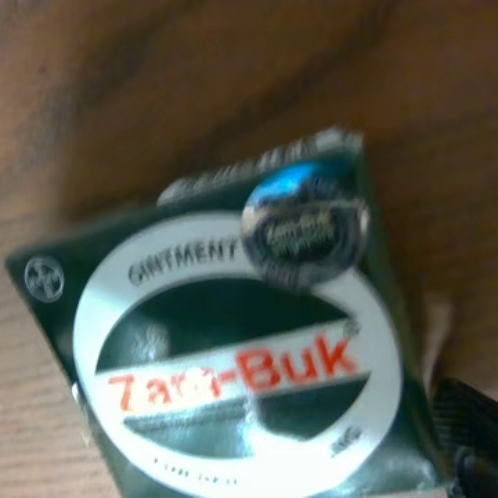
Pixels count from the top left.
The image puts the dark green ointment box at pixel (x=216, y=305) at a depth of 7cm.
The up/down move of the end effector in its own frame that lines it up with the dark green ointment box is 3cm up.
